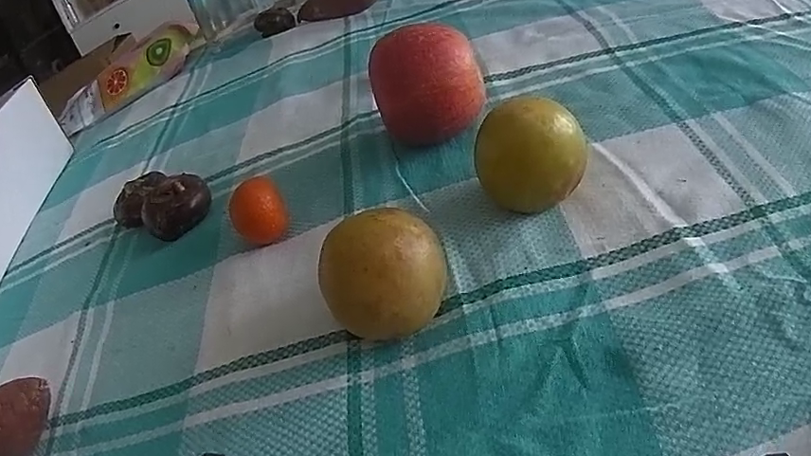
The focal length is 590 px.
How wide is the apple at (x=423, y=67), so I know how far to open the claw (centimetres)?
about 5.6 cm
Estimate the distance from the camera to the apple at (x=423, y=67). [centimetres]
about 27.4 cm
